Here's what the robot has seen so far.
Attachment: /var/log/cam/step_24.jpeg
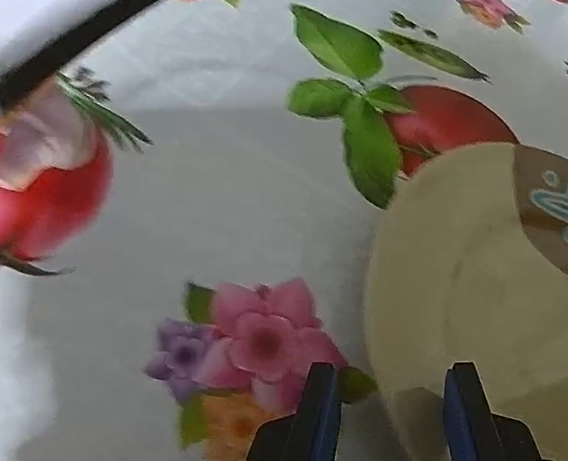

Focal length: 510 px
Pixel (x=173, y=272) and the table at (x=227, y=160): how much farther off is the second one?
2.3 centimeters
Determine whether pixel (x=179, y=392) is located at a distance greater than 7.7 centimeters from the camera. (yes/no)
yes
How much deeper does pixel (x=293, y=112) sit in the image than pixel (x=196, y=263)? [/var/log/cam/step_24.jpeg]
3.8 centimeters
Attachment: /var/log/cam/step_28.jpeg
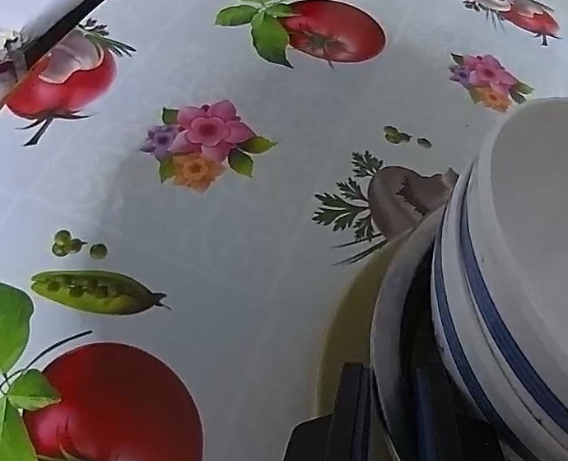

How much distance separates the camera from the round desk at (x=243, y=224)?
21.2 centimeters
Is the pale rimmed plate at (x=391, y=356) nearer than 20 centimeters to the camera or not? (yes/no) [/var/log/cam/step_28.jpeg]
yes
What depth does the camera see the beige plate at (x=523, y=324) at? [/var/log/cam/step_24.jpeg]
14.4 centimeters
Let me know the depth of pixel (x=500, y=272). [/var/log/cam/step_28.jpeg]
8.4 centimeters
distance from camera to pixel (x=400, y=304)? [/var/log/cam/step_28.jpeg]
13.0 centimeters
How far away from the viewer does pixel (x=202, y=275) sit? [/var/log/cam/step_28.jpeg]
19.7 centimeters
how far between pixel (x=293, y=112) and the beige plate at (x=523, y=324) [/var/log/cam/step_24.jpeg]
10.8 centimeters
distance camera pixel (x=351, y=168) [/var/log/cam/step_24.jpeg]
17.2 centimeters
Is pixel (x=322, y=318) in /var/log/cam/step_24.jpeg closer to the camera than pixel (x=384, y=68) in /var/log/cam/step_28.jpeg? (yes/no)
yes
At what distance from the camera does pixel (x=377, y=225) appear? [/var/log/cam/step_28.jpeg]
22.0 centimeters
